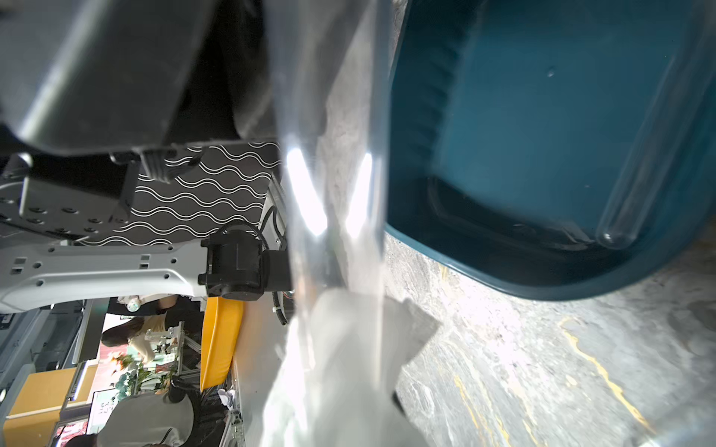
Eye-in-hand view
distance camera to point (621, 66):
13.4 cm
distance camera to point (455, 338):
19.8 cm
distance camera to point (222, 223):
66.8 cm
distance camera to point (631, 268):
8.3 cm
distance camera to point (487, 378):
17.6 cm
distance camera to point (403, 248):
25.4 cm
